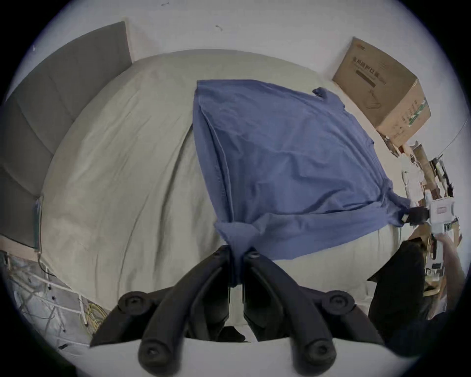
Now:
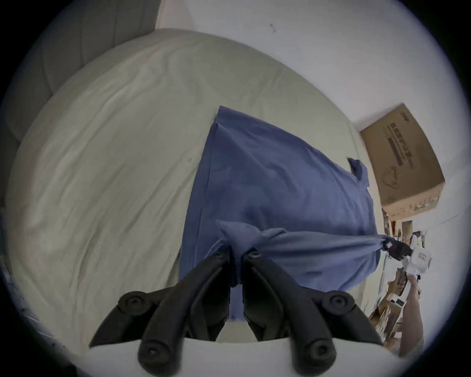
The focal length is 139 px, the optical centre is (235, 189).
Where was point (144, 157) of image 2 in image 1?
[163, 108]
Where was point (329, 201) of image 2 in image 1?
[289, 107]
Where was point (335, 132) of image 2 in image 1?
[294, 78]
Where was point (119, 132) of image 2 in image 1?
[146, 106]
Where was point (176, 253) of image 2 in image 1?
[185, 133]
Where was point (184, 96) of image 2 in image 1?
[176, 86]
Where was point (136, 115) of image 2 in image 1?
[153, 99]
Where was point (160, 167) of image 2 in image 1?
[173, 109]
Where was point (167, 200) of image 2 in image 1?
[179, 117]
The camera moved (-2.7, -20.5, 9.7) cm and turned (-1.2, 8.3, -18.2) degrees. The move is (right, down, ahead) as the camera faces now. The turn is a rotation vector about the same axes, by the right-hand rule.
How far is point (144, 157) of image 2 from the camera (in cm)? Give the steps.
Same point in image 1: (163, 108)
Lens distortion: too large to triangulate
Estimated depth ≈ 14.2 cm
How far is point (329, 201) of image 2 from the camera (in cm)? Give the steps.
Same point in image 1: (289, 107)
Lens distortion: too large to triangulate
Estimated depth ≈ 24.2 cm
